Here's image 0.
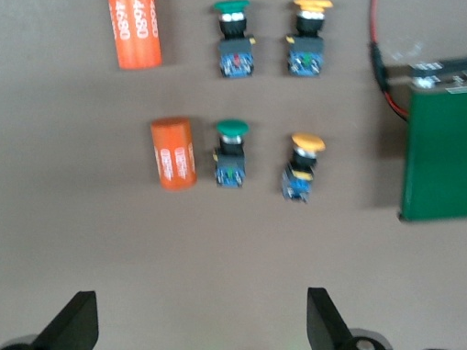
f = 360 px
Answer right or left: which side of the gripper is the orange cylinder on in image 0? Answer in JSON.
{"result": "left"}

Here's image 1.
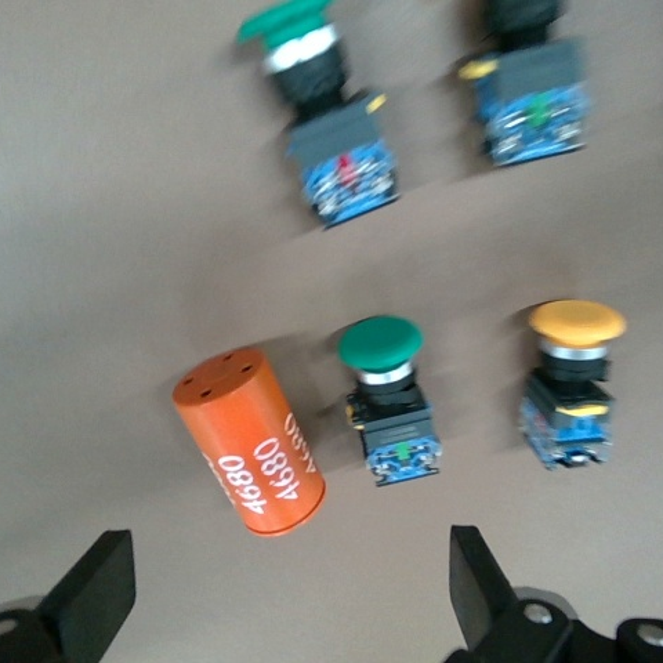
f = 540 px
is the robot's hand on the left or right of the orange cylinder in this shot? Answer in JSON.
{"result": "right"}

